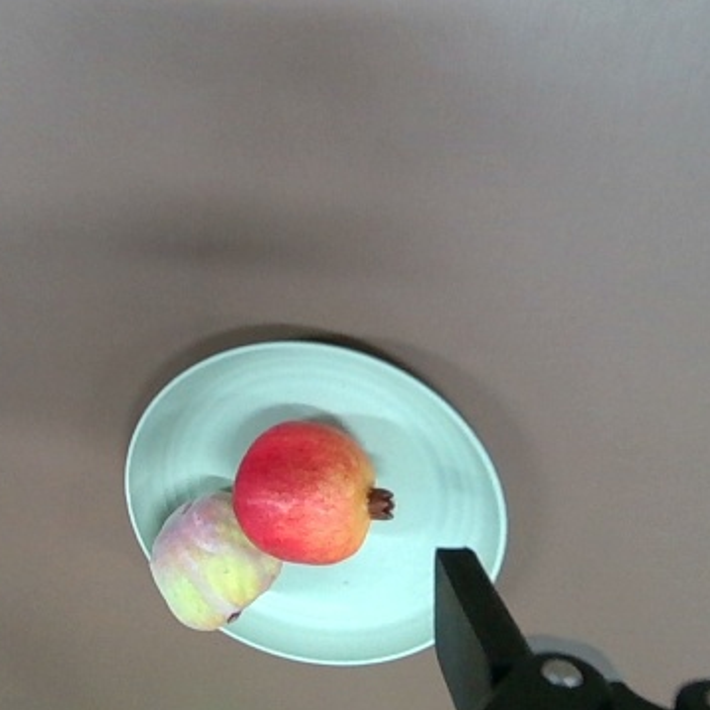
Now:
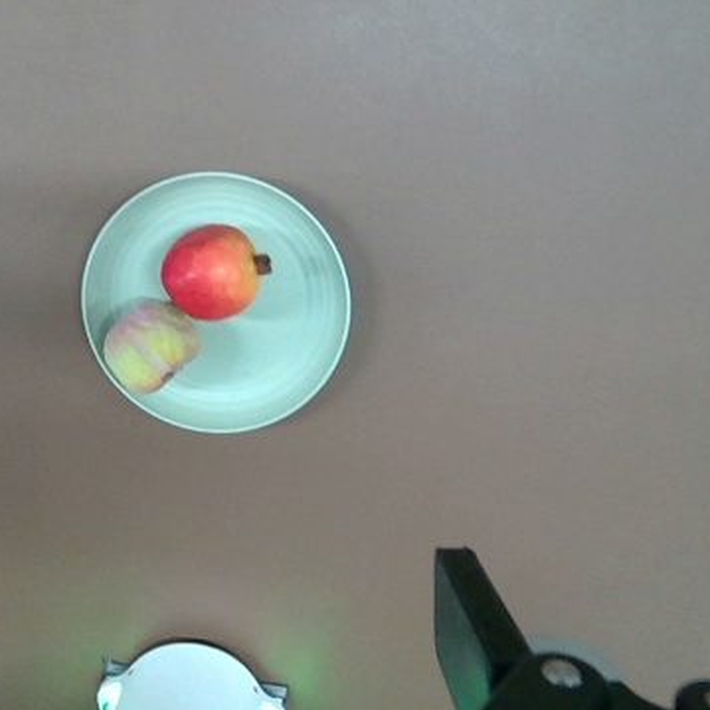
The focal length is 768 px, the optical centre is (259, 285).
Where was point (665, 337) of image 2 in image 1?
out of view
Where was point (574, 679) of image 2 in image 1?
on the gripper
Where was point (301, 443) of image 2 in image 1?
[417, 678]
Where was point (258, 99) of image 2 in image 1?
[388, 236]
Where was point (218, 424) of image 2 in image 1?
[304, 651]
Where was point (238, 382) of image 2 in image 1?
[334, 600]
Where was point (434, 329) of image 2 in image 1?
[629, 573]
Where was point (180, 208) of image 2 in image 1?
[265, 378]
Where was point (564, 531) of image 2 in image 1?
out of view
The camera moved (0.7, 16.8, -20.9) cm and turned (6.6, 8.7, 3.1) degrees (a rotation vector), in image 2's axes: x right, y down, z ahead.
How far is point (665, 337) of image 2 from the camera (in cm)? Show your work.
Match in image 1: out of view, so can't triangulate
Estimated depth ≈ 63.3 cm
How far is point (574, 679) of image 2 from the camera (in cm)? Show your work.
Match in image 1: it moves with the camera, so can't triangulate
Estimated depth ≈ 10.1 cm
